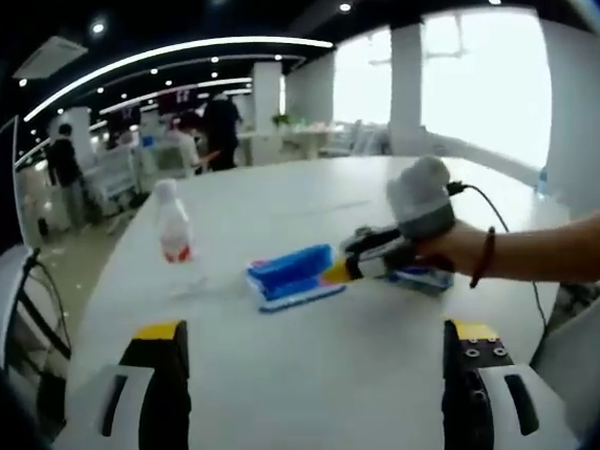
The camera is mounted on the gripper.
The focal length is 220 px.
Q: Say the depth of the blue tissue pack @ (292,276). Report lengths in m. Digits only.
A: 0.32
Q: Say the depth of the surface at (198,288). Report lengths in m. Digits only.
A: 0.32
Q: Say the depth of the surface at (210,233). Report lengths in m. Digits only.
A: 0.48
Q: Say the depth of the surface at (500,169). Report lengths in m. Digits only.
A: 1.50
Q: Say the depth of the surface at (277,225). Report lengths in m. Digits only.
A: 0.51
